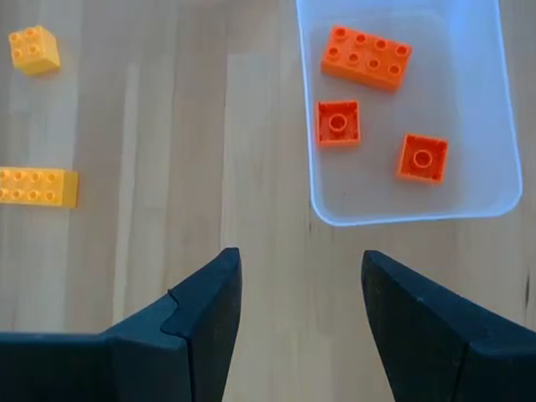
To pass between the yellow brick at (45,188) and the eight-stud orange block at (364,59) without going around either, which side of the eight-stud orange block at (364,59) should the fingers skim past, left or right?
left
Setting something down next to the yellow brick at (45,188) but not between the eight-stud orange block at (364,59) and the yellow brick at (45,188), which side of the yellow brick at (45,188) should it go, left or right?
left
